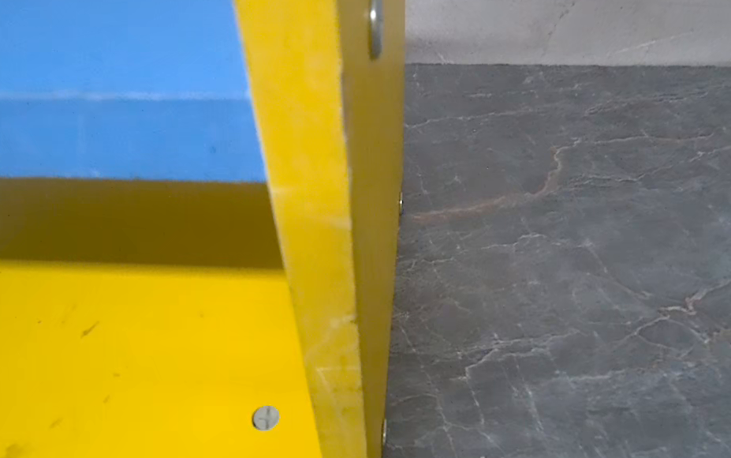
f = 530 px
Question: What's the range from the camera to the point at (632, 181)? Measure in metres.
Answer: ~0.296 metres.

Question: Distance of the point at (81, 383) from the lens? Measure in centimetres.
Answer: ~20.1 centimetres.

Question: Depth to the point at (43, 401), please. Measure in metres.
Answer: ~0.196 metres.

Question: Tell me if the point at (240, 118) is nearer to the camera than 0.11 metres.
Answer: Yes.

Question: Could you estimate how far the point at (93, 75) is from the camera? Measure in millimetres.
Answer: ~77 millimetres.

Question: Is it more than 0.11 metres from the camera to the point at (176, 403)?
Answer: Yes.

